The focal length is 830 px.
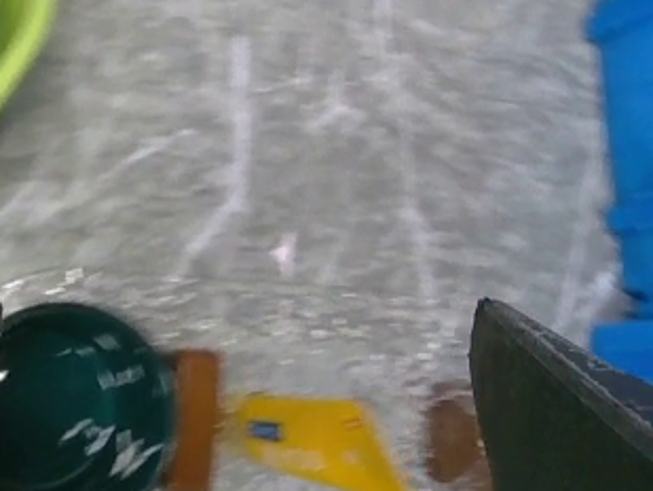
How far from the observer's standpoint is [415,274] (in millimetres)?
497

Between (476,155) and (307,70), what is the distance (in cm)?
12.5

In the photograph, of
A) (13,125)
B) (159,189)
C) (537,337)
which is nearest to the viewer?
(537,337)

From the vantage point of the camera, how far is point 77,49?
0.420 metres

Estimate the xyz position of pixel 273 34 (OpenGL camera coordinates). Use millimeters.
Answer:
(-31, 122, -475)

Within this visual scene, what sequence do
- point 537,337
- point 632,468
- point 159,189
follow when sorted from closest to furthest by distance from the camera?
1. point 632,468
2. point 537,337
3. point 159,189

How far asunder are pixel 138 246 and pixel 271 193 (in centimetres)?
8.2

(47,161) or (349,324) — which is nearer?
(47,161)

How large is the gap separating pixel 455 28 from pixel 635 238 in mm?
181

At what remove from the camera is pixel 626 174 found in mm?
568

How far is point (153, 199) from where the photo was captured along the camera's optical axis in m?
0.428

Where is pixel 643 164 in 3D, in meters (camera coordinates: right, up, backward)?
(0.206, 0.054, -0.554)

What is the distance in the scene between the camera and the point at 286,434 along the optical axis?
32.5 centimetres

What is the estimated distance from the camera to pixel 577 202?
1.854ft

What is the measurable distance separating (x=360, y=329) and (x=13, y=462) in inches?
8.08

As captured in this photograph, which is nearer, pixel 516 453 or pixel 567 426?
pixel 567 426

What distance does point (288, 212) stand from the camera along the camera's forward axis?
1.521 ft

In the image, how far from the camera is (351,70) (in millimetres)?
497

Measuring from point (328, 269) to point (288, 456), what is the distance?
162 mm

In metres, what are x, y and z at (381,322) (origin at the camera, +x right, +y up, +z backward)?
(0.031, -0.044, -0.482)

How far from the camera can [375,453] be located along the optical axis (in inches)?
11.40

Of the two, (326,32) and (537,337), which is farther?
(326,32)

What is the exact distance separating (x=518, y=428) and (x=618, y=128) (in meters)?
0.494
